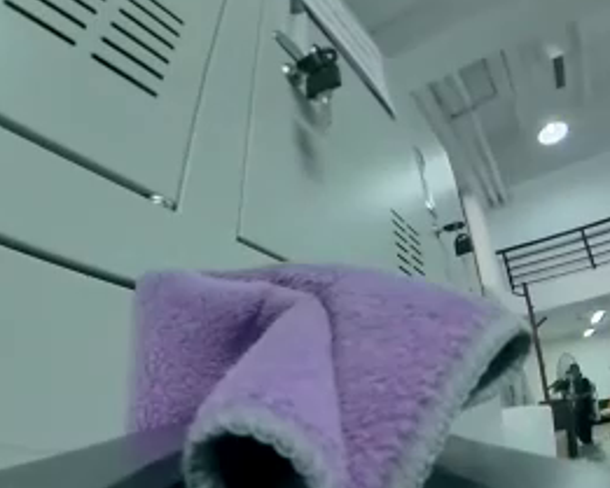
**how far is the point at <197, 258> from the point at <583, 131> in real life
Tell me briefly.**
~603 centimeters

**Checking: how far is the point at <155, 279> from my camera right now? Tell me briefly.**
Somewhere near 10 centimeters.

**Of the point at <583, 131> and the point at <391, 155>, is the latter farther from the camera?**
No

